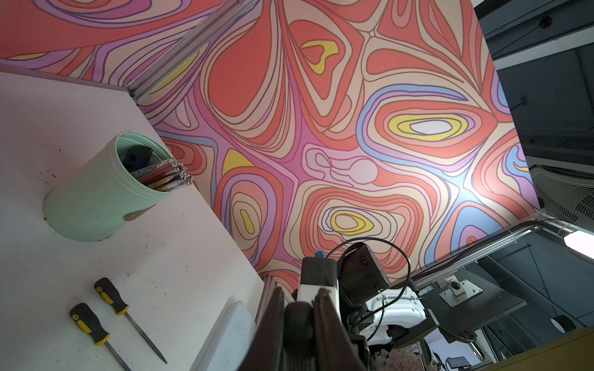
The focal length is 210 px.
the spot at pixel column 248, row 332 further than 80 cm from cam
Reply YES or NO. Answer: NO.
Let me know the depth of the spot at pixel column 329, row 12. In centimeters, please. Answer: 59.3 cm.
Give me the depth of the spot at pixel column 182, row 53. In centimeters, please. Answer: 62.4 cm.
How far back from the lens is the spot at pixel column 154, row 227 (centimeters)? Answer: 46.1 cm.
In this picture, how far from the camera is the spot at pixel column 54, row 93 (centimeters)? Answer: 41.1 cm.
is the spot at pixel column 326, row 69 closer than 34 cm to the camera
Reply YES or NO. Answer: NO.
